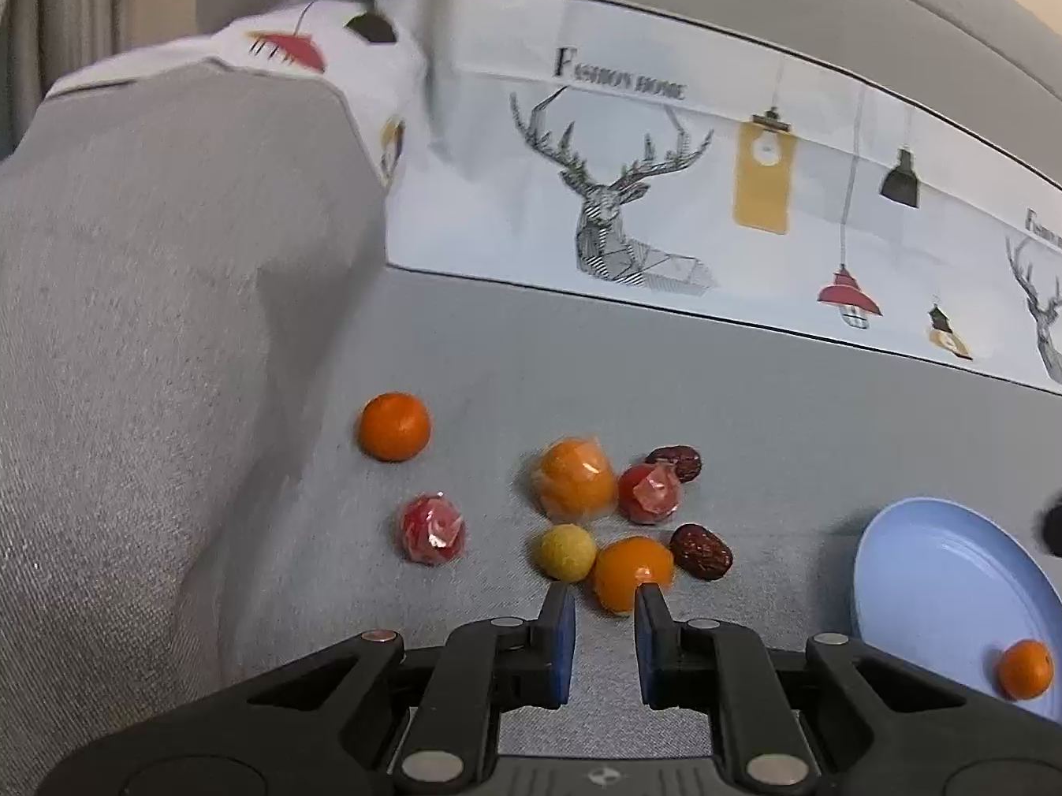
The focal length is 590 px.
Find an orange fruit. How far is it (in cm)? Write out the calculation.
Location: (396, 427)
Edges: (394, 392), (394, 461)
Size in the image = 461 − 392 = 69 px
Physical size ≈ 3.6 cm
Depth = focal length × physical size / size in the image = 590 × 3.6 / 69 = 30.8 cm
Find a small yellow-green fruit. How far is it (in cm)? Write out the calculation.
Location: (567, 548)
Edges: (540, 539), (592, 565)
Size in the image = √((592 − 540)² + (565 − 539)²) = 58 px
Physical size ≈ 2.7 cm
Depth = focal length × physical size / size in the image = 590 × 2.7 / 58 = 27.5 cm
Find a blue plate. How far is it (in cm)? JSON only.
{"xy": [948, 590], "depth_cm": 32.6}
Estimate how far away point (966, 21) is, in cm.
45.3
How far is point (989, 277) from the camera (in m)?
0.605
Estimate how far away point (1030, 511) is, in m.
0.416
